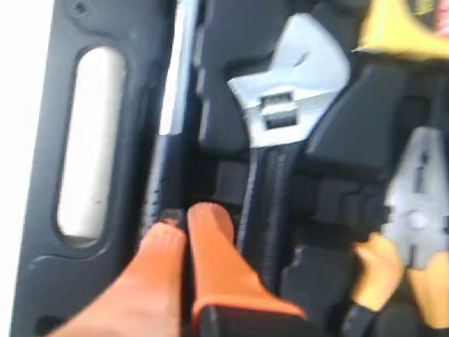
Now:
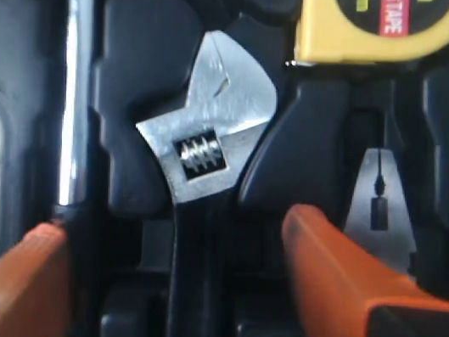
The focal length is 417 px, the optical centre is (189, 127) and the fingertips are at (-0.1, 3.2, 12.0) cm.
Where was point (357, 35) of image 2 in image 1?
[418, 33]
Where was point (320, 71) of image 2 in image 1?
[383, 59]
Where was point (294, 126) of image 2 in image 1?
[358, 99]
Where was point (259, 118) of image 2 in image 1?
[330, 89]
